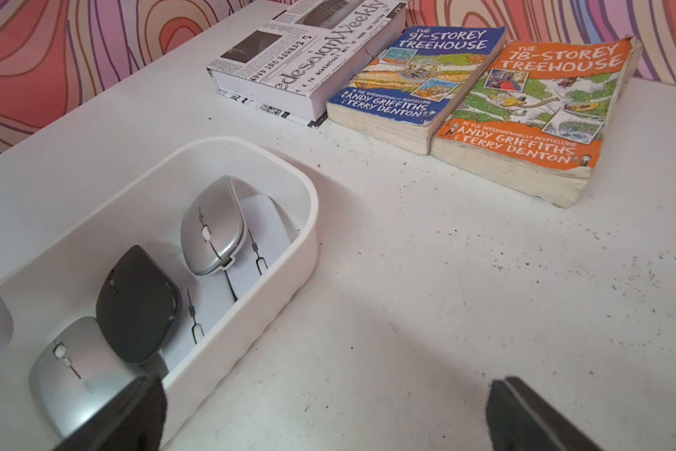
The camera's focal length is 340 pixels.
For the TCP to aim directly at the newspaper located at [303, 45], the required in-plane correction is 1.7 in to the left and 2.5 in up.
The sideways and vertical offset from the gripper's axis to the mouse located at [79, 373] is 7.1 in to the left and 4.7 in down.
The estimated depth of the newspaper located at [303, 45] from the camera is 17.9 in.
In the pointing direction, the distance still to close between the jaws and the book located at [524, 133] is 9.6 in.
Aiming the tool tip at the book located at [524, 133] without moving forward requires 6.9 in to the right and 0.2 in up.
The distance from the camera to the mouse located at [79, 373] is 9.4 in.
